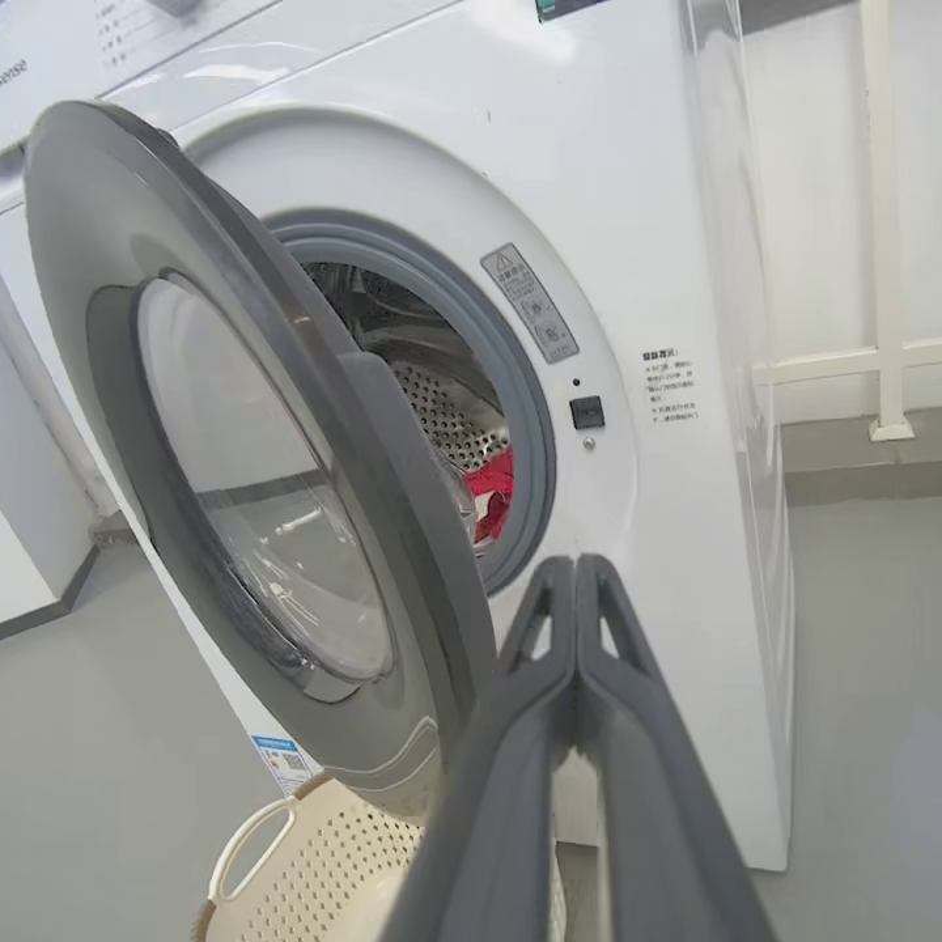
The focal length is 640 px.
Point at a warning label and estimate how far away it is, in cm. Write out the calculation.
Pixel: (510, 272)
Edge pixels: (495, 250), (567, 358)
Span in the image = √((567 - 495)² + (358 - 250)²) = 130 px
True span ≈ 7.9 cm
Distance = focal length · true span / span in the image = 640 · 7.9 / 130 = 38.9 cm
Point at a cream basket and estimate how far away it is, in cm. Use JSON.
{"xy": [313, 894], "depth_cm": 58.0}
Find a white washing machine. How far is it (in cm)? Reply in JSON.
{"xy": [575, 289], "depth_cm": 37.9}
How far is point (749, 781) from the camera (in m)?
0.479
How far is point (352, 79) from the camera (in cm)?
36.0
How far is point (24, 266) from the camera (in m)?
0.494
